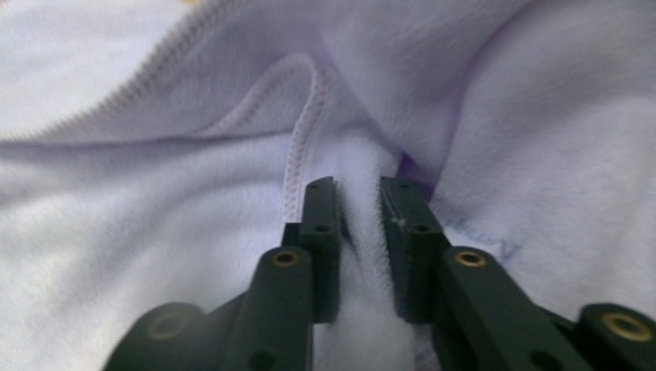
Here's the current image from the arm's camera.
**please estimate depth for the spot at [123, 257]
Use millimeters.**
Estimated at 140 millimeters.

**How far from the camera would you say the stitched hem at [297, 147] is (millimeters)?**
Maybe 142 millimeters.

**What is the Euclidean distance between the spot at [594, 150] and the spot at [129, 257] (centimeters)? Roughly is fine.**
It comes to 18 centimeters.

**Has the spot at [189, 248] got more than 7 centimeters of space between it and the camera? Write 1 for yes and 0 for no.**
1

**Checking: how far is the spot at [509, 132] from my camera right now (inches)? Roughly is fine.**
Approximately 5 inches.

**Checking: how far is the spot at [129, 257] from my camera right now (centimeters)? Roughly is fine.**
Roughly 14 centimeters from the viewpoint.

